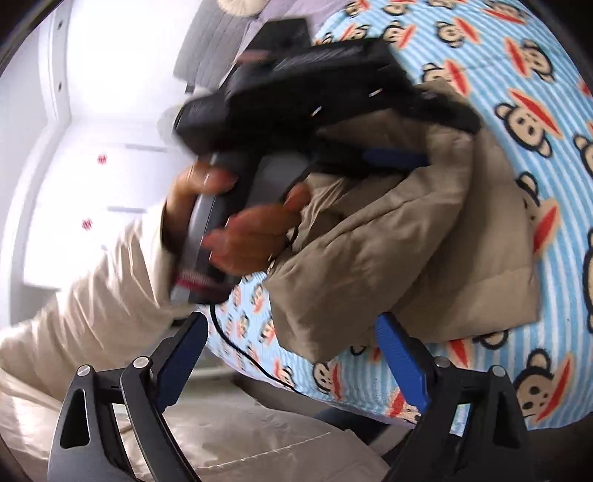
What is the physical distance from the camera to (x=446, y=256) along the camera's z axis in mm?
137

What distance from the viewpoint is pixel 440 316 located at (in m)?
0.138

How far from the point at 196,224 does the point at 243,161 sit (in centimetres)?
4.7

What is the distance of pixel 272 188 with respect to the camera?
0.400 feet

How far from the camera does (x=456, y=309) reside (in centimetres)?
12.6

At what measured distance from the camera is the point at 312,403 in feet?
4.367

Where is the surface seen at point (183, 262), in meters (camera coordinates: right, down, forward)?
(-0.067, 0.005, 0.133)

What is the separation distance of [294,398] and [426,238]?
1.761 m

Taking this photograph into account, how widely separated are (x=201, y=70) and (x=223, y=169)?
196.2 cm

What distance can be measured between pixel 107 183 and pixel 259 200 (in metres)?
2.428

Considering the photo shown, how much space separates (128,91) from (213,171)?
267.0cm

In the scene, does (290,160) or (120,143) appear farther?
(120,143)

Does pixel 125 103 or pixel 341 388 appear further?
pixel 125 103

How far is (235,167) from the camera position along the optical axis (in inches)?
4.77

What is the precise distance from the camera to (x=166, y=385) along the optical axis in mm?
64

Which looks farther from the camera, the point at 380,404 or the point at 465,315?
the point at 380,404

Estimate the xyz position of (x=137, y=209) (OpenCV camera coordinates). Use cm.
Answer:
(-145.6, -42.2, 179.0)

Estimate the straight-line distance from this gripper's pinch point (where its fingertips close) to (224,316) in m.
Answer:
0.709

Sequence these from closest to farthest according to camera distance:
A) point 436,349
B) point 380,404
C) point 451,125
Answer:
point 451,125 → point 436,349 → point 380,404

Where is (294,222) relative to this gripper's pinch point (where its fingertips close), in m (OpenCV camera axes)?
(0.001, -0.055, 0.005)

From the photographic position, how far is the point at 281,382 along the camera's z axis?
1.384 feet

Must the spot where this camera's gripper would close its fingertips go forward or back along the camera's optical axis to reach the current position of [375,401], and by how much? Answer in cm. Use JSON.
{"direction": "forward", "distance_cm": 8.6}

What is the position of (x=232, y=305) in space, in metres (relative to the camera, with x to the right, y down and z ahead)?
(-0.193, 0.172, 0.724)

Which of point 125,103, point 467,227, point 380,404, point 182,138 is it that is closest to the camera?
point 182,138

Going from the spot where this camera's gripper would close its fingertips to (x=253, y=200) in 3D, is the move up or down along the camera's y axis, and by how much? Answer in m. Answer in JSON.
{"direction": "up", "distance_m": 0.067}

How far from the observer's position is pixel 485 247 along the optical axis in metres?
0.109

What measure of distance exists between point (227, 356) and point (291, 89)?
0.846 m
